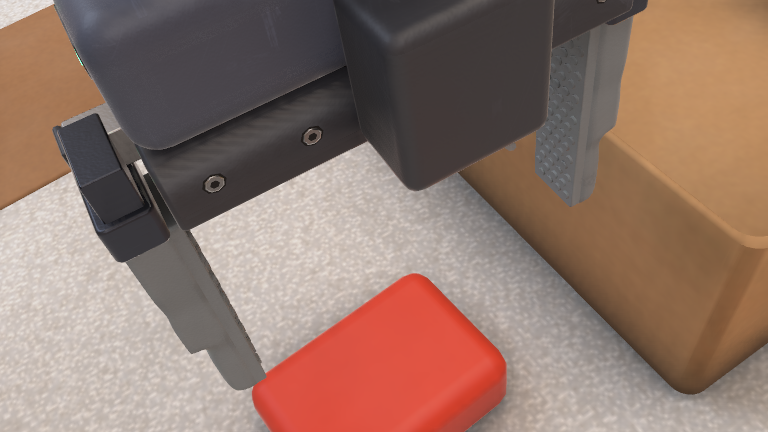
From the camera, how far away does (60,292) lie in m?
0.41

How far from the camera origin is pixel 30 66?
0.54 meters

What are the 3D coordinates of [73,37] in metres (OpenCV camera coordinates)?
(-0.048, -0.027, 0.113)

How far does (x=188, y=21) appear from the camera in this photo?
11.3cm

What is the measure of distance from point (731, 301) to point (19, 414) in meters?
0.33

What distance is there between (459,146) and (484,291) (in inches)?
9.97

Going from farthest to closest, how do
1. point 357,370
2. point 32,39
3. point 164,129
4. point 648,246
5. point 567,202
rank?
1. point 32,39
2. point 357,370
3. point 648,246
4. point 567,202
5. point 164,129

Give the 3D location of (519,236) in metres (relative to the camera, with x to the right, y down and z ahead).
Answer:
(0.073, 0.011, 0.395)

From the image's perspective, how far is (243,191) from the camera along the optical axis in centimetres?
14.3

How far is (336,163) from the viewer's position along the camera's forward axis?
44.5 cm

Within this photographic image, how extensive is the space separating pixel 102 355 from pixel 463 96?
1.043 ft

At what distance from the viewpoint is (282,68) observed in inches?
5.01

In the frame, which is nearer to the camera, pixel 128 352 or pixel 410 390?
pixel 410 390

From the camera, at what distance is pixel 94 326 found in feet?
1.29

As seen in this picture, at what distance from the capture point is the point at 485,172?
0.39 metres

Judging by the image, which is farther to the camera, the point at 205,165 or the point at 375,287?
the point at 375,287

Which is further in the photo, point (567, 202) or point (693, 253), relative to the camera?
point (693, 253)

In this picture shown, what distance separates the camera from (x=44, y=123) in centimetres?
49.9

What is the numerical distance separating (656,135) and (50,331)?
1.169ft

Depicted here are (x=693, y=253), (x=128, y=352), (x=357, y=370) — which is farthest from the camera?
(x=128, y=352)

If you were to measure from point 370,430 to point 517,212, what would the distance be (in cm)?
14.2

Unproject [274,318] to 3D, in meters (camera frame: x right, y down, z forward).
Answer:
(-0.057, 0.053, 0.383)

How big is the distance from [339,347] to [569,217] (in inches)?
4.71
